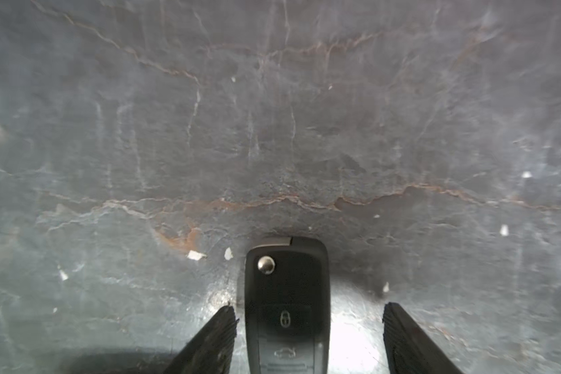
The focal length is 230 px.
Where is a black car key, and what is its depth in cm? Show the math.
Location: (286, 265)
Edge pixels: (245, 318), (329, 317)
Apparent size = √((329 - 245)² + (318 - 317)²) = 84 px
Real size ≈ 3.3 cm
Depth = focal length × real size / apparent size = 230 × 3.3 / 84 = 9.0 cm
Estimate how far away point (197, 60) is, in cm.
8.7
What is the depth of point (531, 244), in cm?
10.0
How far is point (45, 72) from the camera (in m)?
0.087
